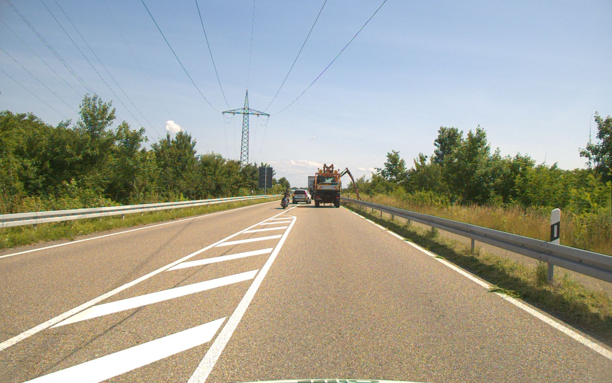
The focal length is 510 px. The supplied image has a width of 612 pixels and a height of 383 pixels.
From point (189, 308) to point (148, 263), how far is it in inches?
169

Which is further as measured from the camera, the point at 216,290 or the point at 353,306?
the point at 216,290

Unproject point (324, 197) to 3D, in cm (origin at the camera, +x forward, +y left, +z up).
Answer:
(4610, -119, -79)

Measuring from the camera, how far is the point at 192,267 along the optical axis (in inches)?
393

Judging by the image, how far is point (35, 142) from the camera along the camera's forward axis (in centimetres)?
2668

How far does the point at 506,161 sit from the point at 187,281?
38.6 m

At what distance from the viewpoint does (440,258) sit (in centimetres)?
1157

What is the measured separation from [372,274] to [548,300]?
10.7 feet

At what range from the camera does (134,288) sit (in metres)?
7.86

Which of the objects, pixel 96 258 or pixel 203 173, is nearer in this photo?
pixel 96 258

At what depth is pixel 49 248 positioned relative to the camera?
12.7 m

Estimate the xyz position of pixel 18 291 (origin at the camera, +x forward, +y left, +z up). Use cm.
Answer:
(746, 423, -143)

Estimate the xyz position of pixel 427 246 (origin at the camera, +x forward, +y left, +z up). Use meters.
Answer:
(13.99, -3.17, -1.50)

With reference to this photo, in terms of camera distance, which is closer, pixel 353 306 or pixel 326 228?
pixel 353 306

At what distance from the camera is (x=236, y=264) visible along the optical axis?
10.5 meters

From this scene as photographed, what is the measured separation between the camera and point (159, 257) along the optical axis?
11.4m

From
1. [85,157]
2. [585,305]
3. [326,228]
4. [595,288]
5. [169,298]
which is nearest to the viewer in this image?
[585,305]

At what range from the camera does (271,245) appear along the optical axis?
45.8ft

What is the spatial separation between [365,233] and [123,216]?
9403 mm

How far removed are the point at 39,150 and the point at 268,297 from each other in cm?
2389

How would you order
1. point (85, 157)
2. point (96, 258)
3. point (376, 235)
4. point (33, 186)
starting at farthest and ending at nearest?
point (85, 157) > point (33, 186) > point (376, 235) > point (96, 258)

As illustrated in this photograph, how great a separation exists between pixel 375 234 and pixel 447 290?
9997 mm

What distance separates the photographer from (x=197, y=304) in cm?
692
